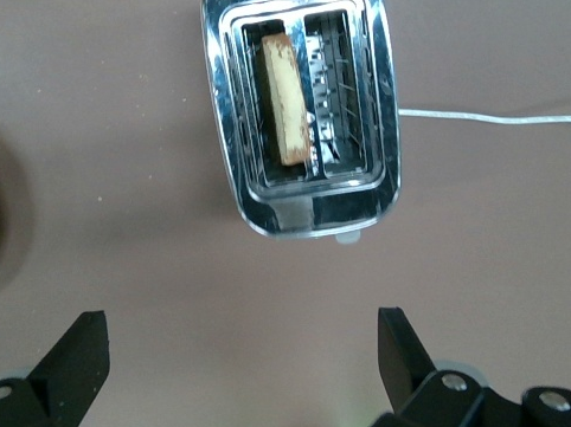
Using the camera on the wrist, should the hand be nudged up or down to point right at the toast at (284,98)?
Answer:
up
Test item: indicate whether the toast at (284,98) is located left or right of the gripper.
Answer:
right
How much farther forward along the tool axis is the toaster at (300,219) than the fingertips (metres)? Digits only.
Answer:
0.238
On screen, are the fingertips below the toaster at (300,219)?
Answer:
yes
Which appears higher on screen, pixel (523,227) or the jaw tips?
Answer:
pixel (523,227)
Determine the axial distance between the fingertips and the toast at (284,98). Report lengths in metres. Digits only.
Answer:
0.215
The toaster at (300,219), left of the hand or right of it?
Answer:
right
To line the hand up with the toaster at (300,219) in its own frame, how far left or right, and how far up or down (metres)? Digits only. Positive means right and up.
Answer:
0.036, -0.028
